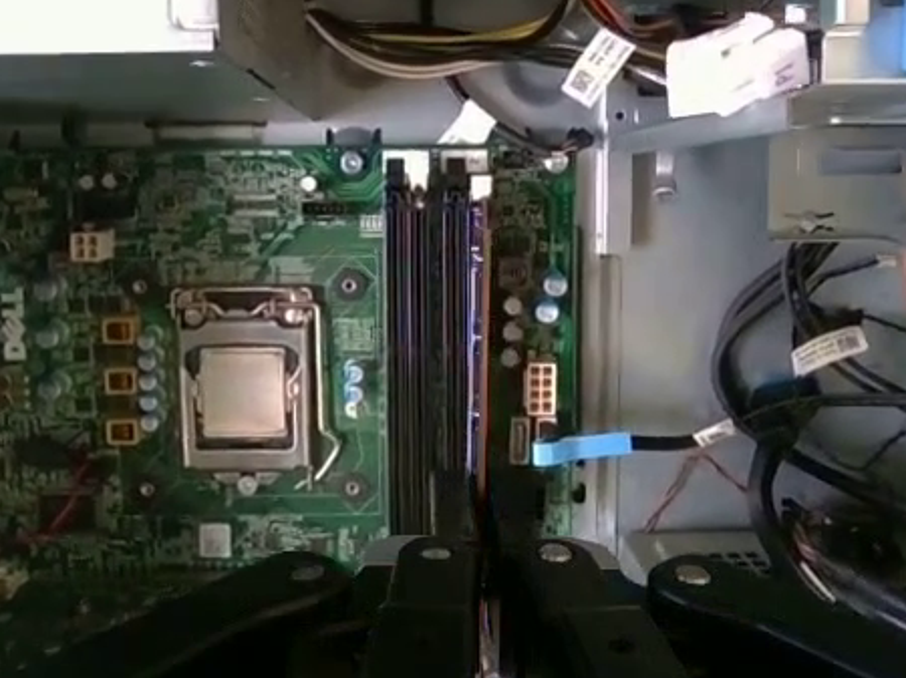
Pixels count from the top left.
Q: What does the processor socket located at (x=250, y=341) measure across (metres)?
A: 0.049
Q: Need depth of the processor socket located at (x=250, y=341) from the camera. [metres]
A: 0.283
